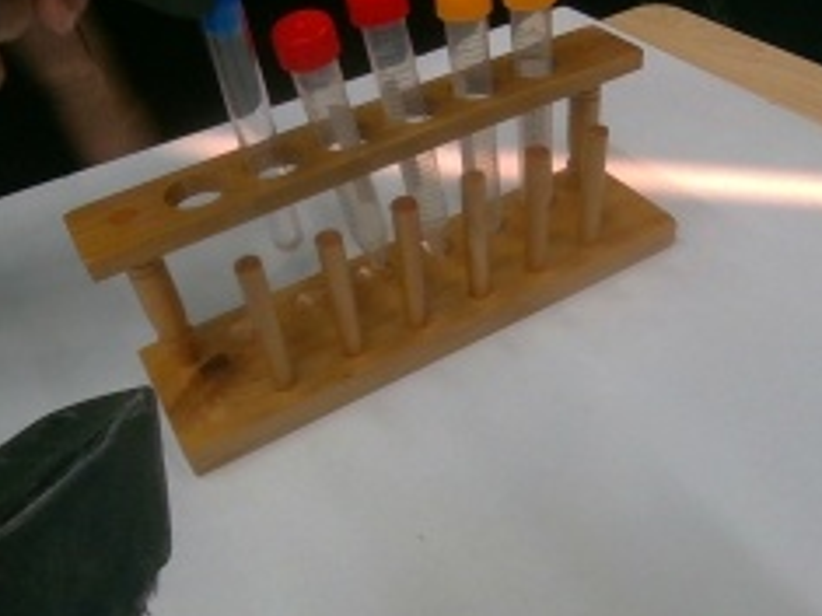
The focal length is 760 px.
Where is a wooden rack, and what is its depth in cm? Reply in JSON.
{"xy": [253, 369], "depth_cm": 30.7}
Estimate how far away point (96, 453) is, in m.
0.07
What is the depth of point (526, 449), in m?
0.29
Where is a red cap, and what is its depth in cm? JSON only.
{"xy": [306, 40], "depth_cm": 24.8}
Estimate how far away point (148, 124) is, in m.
1.16
